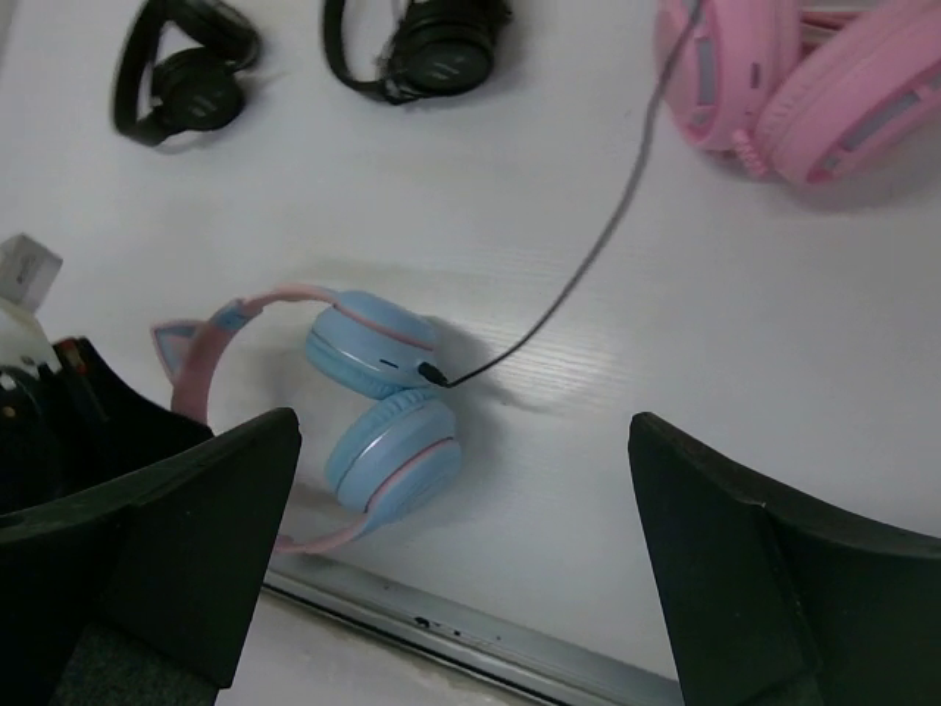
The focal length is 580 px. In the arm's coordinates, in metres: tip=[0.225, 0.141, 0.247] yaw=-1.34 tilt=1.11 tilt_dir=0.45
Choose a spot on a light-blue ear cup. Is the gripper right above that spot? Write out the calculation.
Light-blue ear cup: pixel (403, 444)
Spot straight below the gripper: (625, 445)
Gap right in the image ≈ -0.103 m
Gap up in the image ≈ -0.001 m
Image right, in the arm's axes = (cos(yaw), sin(yaw)) = (cos(-1.34), sin(-1.34)) = (0.229, -0.973)
Image up, in the arm's axes = (-sin(yaw), cos(yaw)) = (0.973, 0.229)
Move = gap right · image right + gap up · image up = -0.103 · (0.229, -0.973) + (-0.001) · (0.973, 0.229) = (-0.025, 0.100) m
New position = tip + move = (0.225, 0.141) + (-0.025, 0.100) = (0.200, 0.241) m
Length of the move = √((-0.025)² + 0.100²) = 0.103 m
Lined up (within 0.02 m)? 0.103 ≥ 0.02, so no
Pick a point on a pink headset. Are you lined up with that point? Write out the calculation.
Pink headset: pixel (804, 109)
Spot straight below the gripper: (625, 445)
Gap right in the image ≈ 0.105 m
Gap up in the image ≈ 0.149 m
Image right, in the arm's axes = (cos(yaw), sin(yaw)) = (cos(-1.34), sin(-1.34)) = (0.229, -0.973)
Image up, in the arm's axes = (-sin(yaw), cos(yaw)) = (0.973, 0.229)
Move = gap right · image right + gap up · image up = 0.105 · (0.229, -0.973) + 0.149 · (0.973, 0.229) = (0.169, -0.068) m
New position = tip + move = (0.225, 0.141) + (0.169, -0.068) = (0.394, 0.073) m
Length of the move = √(0.169² + (-0.068)²) = 0.182 m
Lined up (within 0.02 m)? 0.182 ≥ 0.02, so no
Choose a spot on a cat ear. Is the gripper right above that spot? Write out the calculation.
Cat ear: pixel (174, 337)
Spot straight below the gripper: (625, 445)
Gap right in the image ≈ -0.290 m
Gap up in the image ≈ 0.073 m
Image right, in the arm's axes = (cos(yaw), sin(yaw)) = (cos(-1.34), sin(-1.34)) = (0.229, -0.973)
Image up, in the arm's axes = (-sin(yaw), cos(yaw)) = (0.973, 0.229)
Move = gap right · image right + gap up · image up = -0.290 · (0.229, -0.973) + 0.073 · (0.973, 0.229) = (0.005, 0.299) m
New position = tip + move = (0.225, 0.141) + (0.005, 0.299) = (0.230, 0.440) m
Length of the move = √(0.005² + 0.299²) = 0.299 m
Lined up (within 0.02 m)? 0.299 ≥ 0.02, so no
